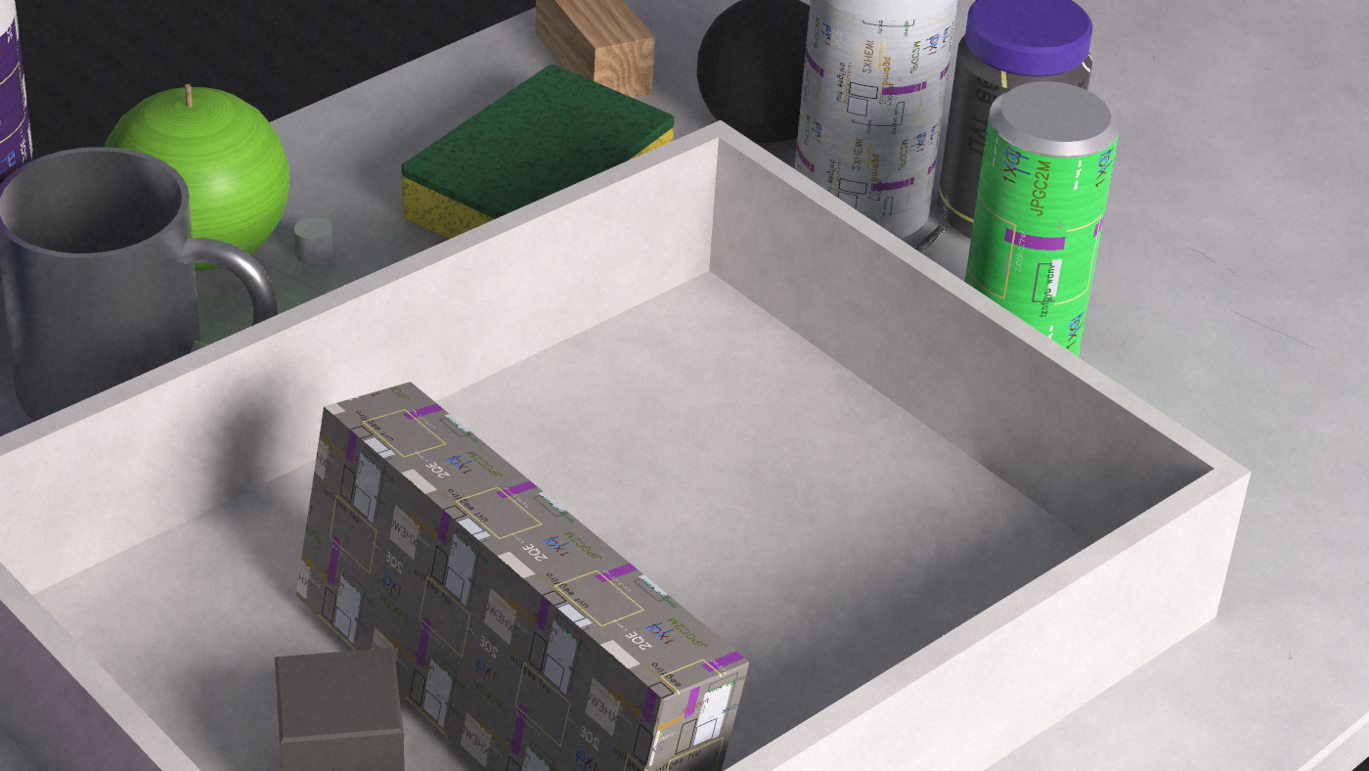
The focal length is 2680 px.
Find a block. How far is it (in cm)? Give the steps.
Pixel: (339, 711)
Edge pixels: (278, 716), (400, 709)
Apparent span = √((400 - 278)² + (716 - 709)²) = 122 px
Real span ≈ 4.2 cm
Depth = focal length · real span / apparent span = 2680 · 4.2 / 122 = 92.3 cm
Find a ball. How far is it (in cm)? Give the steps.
Pixel: (756, 68)
Edge pixels: (697, 63), (803, 73)
Apparent span = √((803 - 697)² + (73 - 63)²) = 106 px
Real span ≈ 5.2 cm
Depth = focal length · real span / apparent span = 2680 · 5.2 / 106 = 131.5 cm
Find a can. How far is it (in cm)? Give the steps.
Pixel: (1042, 204)
Edge pixels: (1018, 317), (1061, 84)
Apparent span = √((1061 - 1018)² + (317 - 84)²) = 237 px
Real span ≈ 9.8 cm
Depth = focal length · real span / apparent span = 2680 · 9.8 / 237 = 110.8 cm
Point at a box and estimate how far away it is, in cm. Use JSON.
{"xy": [504, 603], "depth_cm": 92.4}
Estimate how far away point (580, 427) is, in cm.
112.2
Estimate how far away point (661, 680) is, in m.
0.880
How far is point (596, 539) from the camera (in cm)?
94.1
